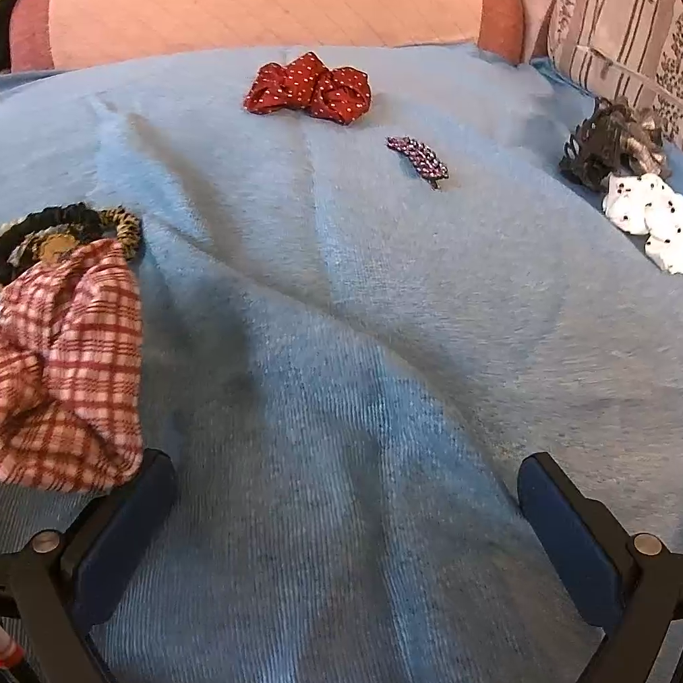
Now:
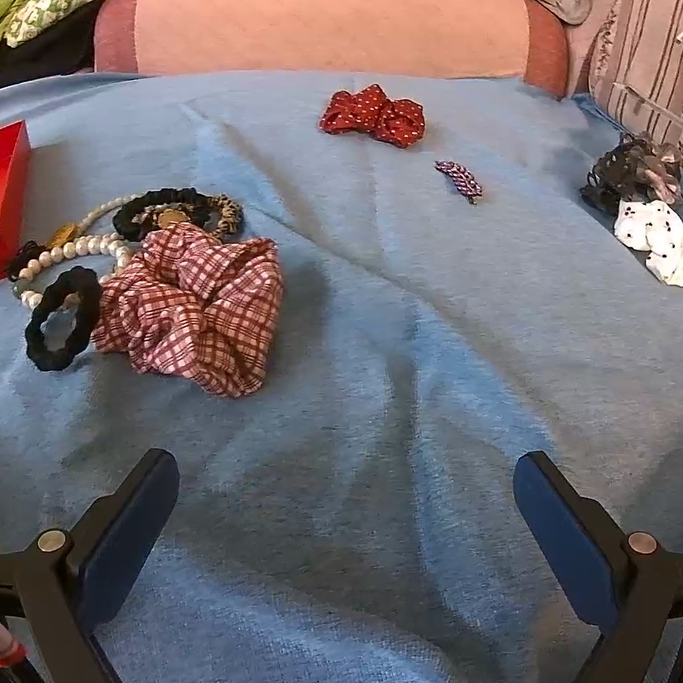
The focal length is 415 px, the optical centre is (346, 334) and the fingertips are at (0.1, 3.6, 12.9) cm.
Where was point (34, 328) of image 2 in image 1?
out of view
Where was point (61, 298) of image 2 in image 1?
out of view
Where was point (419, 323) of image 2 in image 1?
[382, 383]
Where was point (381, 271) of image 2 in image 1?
[324, 300]
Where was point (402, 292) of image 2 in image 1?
[357, 337]
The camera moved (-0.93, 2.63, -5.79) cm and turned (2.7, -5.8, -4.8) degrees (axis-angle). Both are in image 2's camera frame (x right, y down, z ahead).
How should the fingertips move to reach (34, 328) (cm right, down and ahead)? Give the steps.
In image 1: out of view, so can't triangulate
Estimated depth ≈ 15.9 cm
Right of the camera ≈ -15.1 cm
Down from the camera ≈ -0.3 cm
From the fingertips = (right, down, depth) - fingertips = (-15.1, -0.3, 15.9) - (0.1, 3.6, 12.9) = (-15.2, -3.9, 3.0) cm
Would closing now pinch that exact spot? no
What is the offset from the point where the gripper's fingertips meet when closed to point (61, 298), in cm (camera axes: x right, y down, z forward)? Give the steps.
In image 1: out of view, so can't triangulate
Estimated depth ≈ 17.4 cm
Right of the camera ≈ -14.5 cm
Down from the camera ≈ -1.8 cm
From the fingertips = (right, down, depth) - fingertips = (-14.5, -1.8, 17.4) - (0.1, 3.6, 12.9) = (-14.6, -5.4, 4.5) cm
Would closing now pinch that exact spot? no
